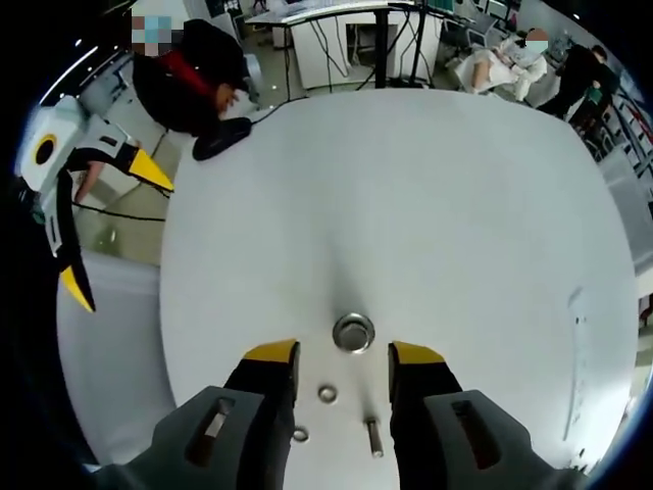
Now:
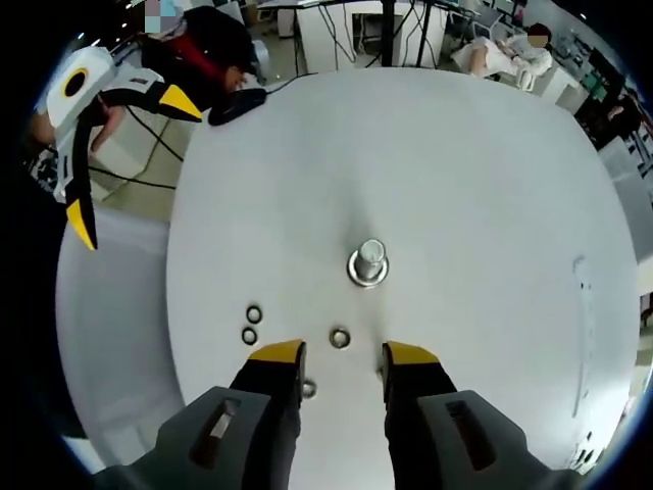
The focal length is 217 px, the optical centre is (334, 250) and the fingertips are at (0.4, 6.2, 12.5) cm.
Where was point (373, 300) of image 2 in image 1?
[360, 363]
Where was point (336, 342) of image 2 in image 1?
[324, 396]
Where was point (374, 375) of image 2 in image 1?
[361, 424]
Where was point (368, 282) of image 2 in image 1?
[354, 348]
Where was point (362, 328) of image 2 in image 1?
[349, 385]
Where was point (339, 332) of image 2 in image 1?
[326, 389]
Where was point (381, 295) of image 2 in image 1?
[367, 356]
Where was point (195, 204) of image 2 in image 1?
[182, 250]
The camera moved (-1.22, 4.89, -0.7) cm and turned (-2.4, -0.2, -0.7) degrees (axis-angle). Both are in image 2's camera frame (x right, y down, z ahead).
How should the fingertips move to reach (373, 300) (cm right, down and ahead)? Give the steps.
In image 1: (360, 363)
Lens distortion: too large to triangulate
Depth ≈ 19.4 cm
Right of the camera ≈ 3.7 cm
Down from the camera ≈ 4.7 cm
From the fingertips = (right, down, depth) − fingertips = (3.7, 4.7, 19.4) − (0.4, 6.2, 12.5) = (3.3, -1.5, 6.9) cm
Would closing now pinch that exact spot? no
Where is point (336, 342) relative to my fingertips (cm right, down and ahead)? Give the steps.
In image 1: (324, 396)
Lens distortion: too large to triangulate
Depth ≈ 18.6 cm
Right of the camera ≈ 0.2 cm
Down from the camera ≈ 8.4 cm
From the fingertips = (right, down, depth) − fingertips = (0.2, 8.4, 18.6) − (0.4, 6.2, 12.5) = (-0.2, 2.2, 6.1) cm
Would closing now pinch that exact spot? no
